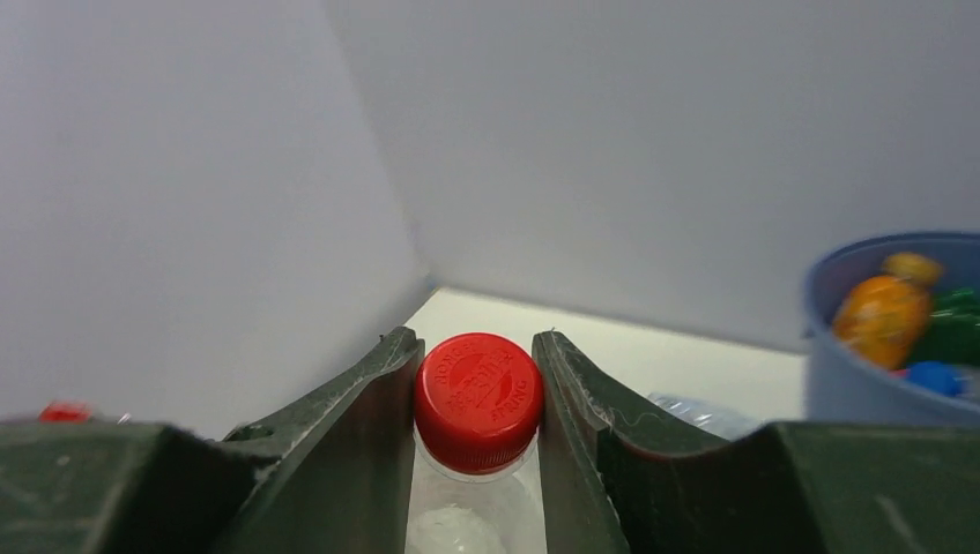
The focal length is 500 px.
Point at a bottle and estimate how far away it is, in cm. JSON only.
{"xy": [883, 314], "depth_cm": 47.0}
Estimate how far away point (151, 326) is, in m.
0.689
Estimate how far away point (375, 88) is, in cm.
88.6
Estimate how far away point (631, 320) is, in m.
0.880
